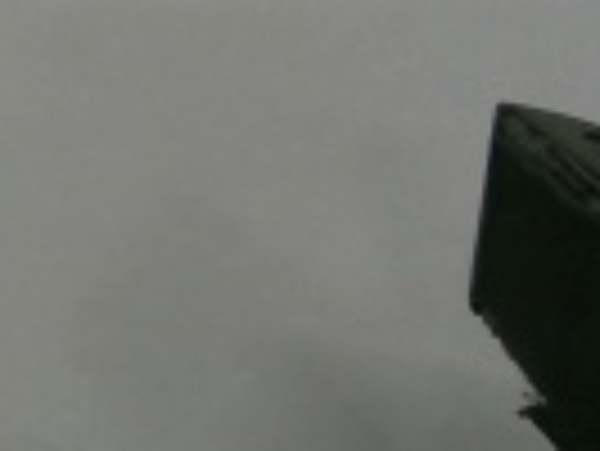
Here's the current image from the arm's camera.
From the camera, how far is the spot at 439,56 (meters)? Digits only.
=> 0.158
How far are the spot at 96,92 and the spot at 191,209 from each other (meters)? Digits only.
=> 0.026
How much distance separates the camera from the spot at 516,390 (meters)? Digits only.
=> 0.134
please estimate depth for the spot at 151,78
Answer in meters. Digits only.
=> 0.152
